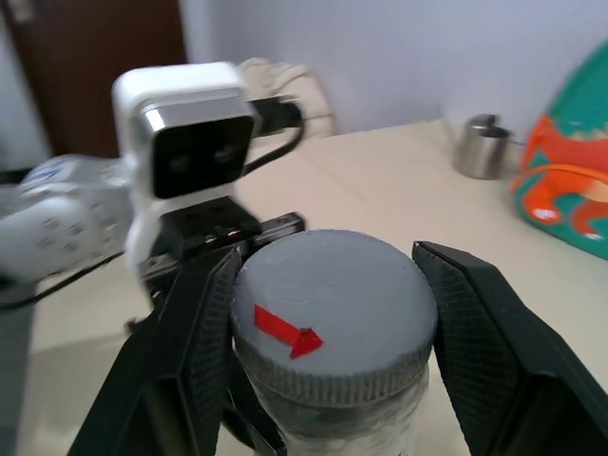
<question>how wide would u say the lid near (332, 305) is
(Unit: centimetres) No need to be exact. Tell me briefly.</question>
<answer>It's about 4cm across.</answer>
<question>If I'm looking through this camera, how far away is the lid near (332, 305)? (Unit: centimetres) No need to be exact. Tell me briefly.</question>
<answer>Roughly 8cm.</answer>
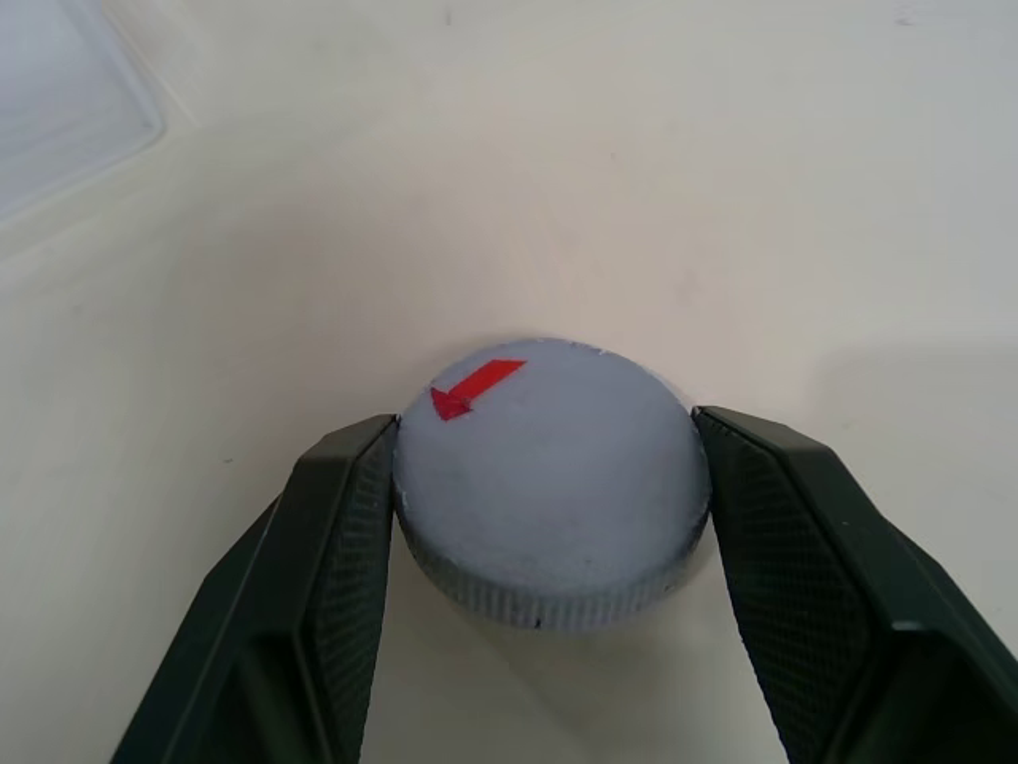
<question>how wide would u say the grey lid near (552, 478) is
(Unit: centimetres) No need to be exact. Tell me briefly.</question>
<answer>It's about 4cm across.</answer>
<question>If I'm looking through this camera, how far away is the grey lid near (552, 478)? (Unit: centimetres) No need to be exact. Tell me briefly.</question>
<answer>Roughly 9cm.</answer>
